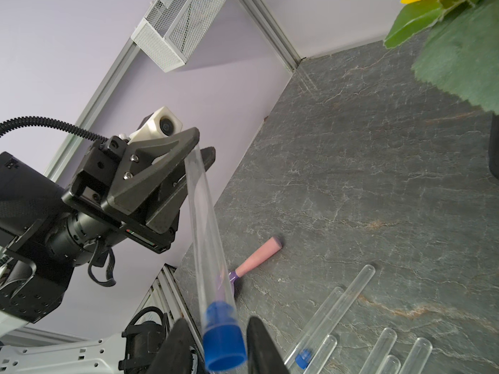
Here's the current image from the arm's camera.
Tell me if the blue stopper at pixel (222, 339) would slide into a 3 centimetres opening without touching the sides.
yes
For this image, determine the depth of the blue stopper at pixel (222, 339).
~8.2 centimetres
